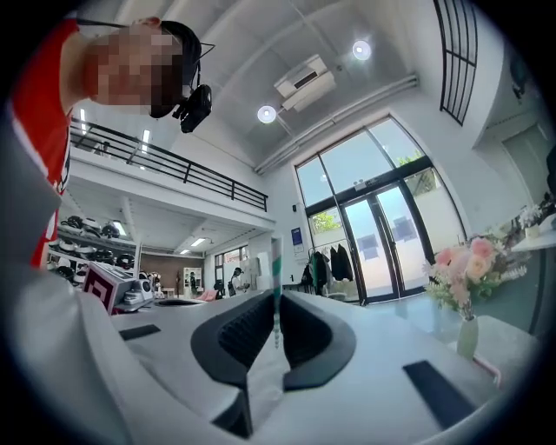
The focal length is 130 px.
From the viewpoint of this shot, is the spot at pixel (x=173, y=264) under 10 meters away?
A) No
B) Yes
B

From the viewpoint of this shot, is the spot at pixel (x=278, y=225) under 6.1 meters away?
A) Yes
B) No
A

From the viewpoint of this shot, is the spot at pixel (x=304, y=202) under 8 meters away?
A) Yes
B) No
A

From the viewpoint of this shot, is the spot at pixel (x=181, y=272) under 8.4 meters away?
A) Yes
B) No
A

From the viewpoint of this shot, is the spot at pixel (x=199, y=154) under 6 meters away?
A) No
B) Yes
B

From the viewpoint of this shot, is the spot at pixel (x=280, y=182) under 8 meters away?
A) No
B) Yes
B

